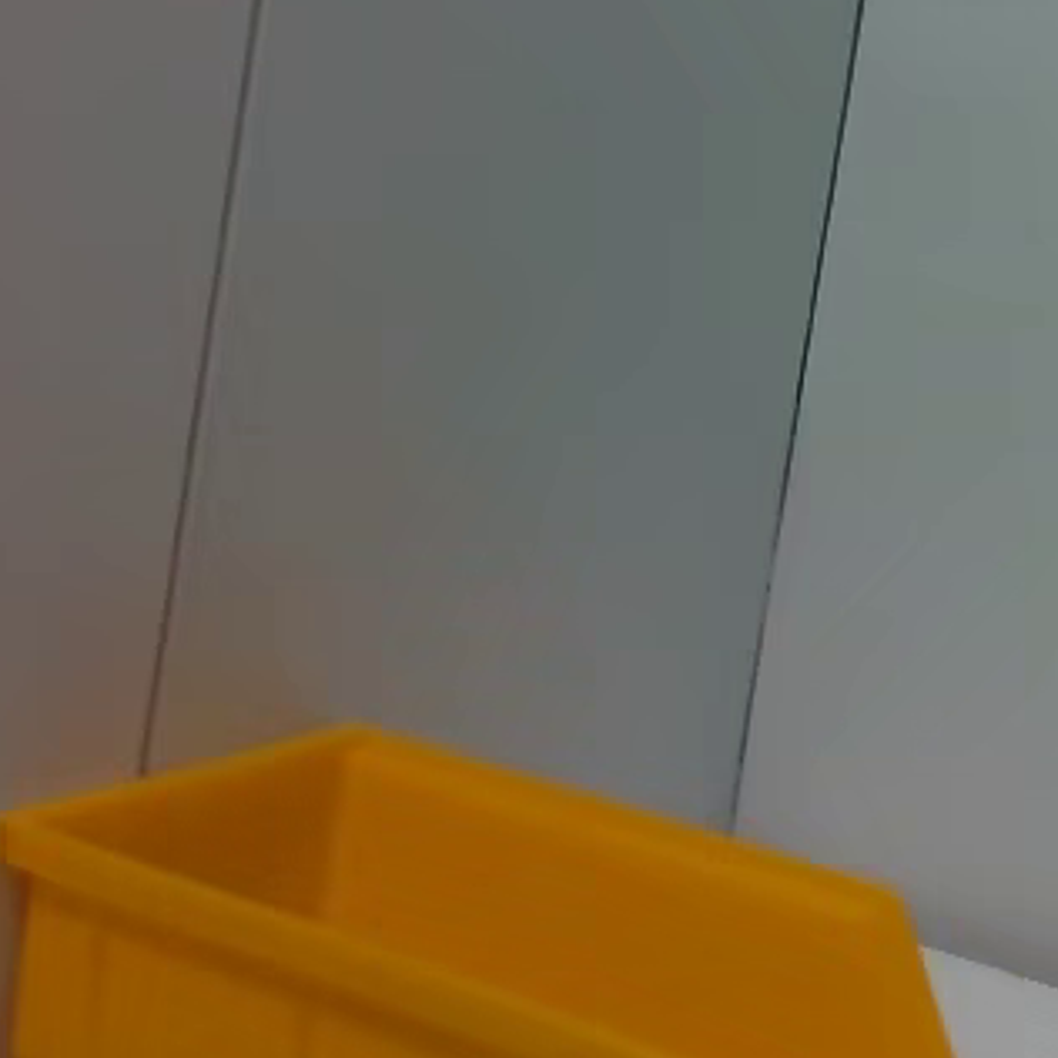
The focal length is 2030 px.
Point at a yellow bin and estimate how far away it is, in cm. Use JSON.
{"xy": [353, 902], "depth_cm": 61.1}
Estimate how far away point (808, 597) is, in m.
0.94
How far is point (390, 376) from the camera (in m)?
0.62
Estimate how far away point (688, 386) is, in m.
0.82
